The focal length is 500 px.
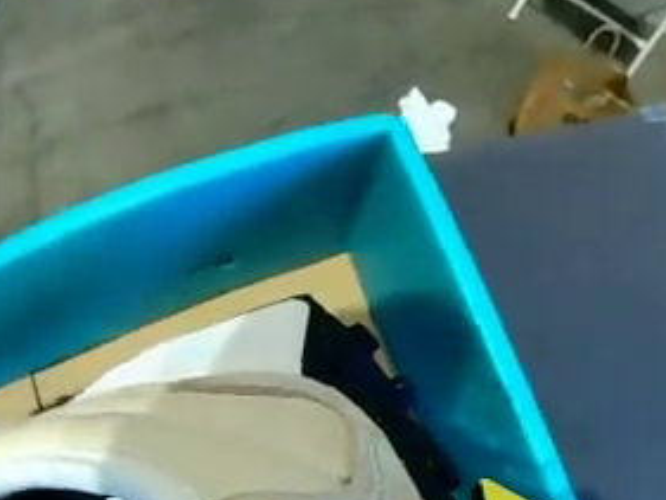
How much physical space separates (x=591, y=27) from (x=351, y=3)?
2.777ft

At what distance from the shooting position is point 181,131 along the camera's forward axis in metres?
1.186

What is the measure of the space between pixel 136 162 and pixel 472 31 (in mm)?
1021

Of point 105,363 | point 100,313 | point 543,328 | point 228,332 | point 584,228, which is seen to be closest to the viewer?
point 228,332

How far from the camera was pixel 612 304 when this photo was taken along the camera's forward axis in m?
0.310

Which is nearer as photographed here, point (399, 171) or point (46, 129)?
point (399, 171)

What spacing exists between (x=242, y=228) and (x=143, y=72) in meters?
1.234

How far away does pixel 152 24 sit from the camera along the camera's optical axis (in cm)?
129.6

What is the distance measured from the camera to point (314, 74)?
1.270 metres

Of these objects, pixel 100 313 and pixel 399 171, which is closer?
pixel 399 171

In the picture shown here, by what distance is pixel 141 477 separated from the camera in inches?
2.59

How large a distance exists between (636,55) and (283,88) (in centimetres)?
120.9

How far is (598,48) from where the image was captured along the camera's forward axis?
143.0cm

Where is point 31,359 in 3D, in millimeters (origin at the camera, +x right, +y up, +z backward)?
(-173, -54, -241)

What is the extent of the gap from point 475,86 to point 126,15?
105.8 centimetres

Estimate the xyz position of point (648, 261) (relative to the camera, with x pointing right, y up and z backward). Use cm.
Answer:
(23.6, -0.5, -32.4)

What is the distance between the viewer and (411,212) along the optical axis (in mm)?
174

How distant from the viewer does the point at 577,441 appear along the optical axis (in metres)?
0.277

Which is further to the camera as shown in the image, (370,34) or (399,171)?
(370,34)

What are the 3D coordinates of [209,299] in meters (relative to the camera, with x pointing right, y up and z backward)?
(-0.072, -0.027, -0.281)

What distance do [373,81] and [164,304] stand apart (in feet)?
3.746

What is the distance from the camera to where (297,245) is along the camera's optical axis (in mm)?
256

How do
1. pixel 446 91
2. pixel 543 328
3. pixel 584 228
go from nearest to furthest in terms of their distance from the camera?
pixel 543 328, pixel 584 228, pixel 446 91
